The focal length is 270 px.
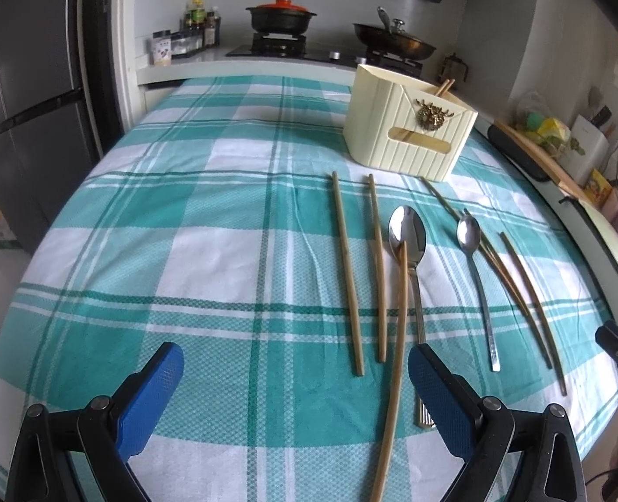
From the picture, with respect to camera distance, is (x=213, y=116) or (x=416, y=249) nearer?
(x=416, y=249)

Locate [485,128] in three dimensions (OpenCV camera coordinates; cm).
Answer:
(54.2, -38.1, 63.7)

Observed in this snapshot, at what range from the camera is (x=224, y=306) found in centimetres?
18.5

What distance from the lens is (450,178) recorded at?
38.9cm

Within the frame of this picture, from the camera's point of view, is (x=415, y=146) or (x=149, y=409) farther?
(x=415, y=146)

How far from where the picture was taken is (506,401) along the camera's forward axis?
0.511 ft

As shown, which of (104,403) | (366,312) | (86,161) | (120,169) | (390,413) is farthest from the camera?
(86,161)

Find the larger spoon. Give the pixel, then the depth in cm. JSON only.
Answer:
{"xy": [411, 259], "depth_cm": 24.2}

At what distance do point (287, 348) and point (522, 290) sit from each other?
0.286 m

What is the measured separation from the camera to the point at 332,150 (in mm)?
369

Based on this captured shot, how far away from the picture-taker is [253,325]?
0.179 metres

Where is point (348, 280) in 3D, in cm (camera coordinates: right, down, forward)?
(3.2, 2.3, 21.5)

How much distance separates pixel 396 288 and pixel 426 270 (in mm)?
43

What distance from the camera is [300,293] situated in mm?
203

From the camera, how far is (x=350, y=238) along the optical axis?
253 mm

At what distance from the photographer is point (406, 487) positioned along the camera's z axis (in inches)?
4.39

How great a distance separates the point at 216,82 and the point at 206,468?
29.44 inches

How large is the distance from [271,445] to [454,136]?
39.2 cm
